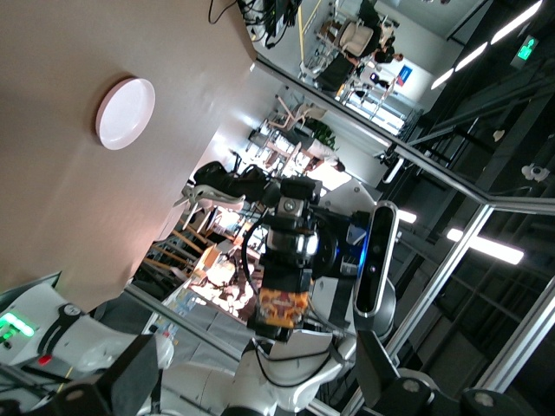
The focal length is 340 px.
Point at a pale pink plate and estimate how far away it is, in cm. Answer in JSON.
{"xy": [125, 113], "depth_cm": 72.9}
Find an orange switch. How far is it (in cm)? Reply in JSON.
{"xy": [284, 306], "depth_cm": 29.6}
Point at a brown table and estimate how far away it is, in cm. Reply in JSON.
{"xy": [62, 191], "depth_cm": 68.7}
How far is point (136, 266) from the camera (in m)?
1.291
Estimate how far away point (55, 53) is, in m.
0.515
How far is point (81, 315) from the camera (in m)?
0.774
